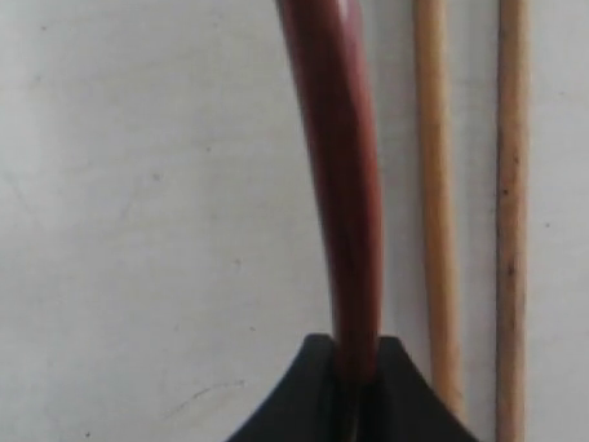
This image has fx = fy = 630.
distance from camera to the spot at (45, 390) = 131 mm
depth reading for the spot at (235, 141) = 129 mm
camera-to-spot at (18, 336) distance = 127 mm
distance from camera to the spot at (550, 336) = 156 mm
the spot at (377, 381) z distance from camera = 96 mm
